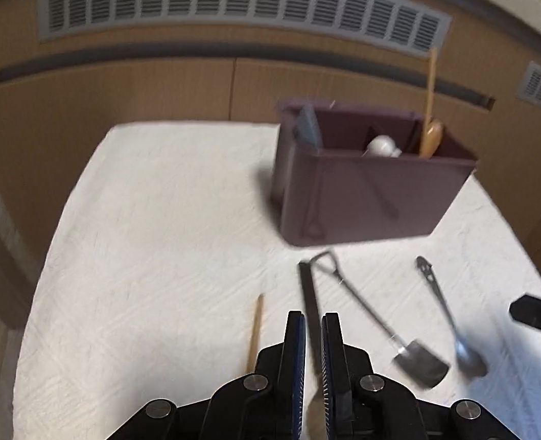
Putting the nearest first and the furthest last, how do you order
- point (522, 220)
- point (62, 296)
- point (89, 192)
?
point (62, 296) → point (89, 192) → point (522, 220)

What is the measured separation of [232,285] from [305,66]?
31.6cm

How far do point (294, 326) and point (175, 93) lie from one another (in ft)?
1.317

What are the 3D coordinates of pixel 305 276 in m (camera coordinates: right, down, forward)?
(0.029, 0.048, 0.260)

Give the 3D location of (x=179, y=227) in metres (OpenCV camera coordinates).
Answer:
(-0.085, 0.006, 0.285)

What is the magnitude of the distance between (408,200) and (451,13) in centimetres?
32.0

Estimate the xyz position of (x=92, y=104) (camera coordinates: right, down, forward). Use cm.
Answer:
(-27.4, -17.5, 39.9)

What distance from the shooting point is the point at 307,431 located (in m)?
0.168

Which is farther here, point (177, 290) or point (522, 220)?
point (522, 220)

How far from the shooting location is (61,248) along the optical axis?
247 millimetres

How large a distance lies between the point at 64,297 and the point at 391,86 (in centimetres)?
48.3

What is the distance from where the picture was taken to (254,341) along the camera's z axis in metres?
0.214

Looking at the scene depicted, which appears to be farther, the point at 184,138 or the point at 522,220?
the point at 522,220

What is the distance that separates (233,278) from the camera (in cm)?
25.2

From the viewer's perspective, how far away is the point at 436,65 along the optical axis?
0.388m

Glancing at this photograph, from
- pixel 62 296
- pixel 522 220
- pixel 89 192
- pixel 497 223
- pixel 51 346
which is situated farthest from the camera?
pixel 522 220

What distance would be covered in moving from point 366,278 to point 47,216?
0.617 m

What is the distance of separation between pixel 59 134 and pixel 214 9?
0.315 metres

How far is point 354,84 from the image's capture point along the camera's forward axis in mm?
418

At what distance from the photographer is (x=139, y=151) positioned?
1.195ft

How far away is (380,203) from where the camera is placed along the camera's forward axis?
260mm

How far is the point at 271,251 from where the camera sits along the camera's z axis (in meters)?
0.277

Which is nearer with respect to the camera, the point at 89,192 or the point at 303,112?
the point at 303,112
